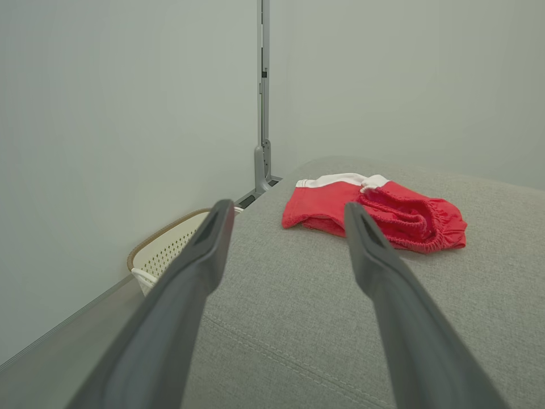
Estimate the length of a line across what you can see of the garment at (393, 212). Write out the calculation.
Physical span: about 24.0 cm
Endpoints: (292, 194), (466, 226)
Span in pixels = sqrt((466 - 292)^2 + (226 - 194)^2) = 177 px
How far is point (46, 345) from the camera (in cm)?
51.5
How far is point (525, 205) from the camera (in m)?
0.42
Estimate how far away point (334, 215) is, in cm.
34.6
